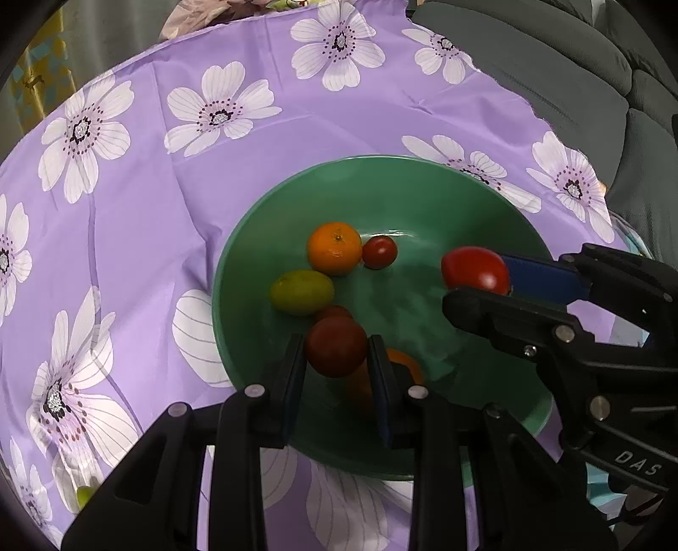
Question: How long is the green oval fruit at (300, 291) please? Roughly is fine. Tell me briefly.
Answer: Probably 44 millimeters.

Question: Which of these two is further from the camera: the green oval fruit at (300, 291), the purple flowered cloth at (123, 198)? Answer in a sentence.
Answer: The purple flowered cloth is deeper.

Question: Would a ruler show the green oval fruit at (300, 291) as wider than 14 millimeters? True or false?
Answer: True

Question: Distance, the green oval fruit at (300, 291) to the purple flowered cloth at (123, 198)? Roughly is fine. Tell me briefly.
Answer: Roughly 340 millimeters in a straight line.

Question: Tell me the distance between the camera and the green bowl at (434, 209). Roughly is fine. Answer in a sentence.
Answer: The depth is 194 millimeters.

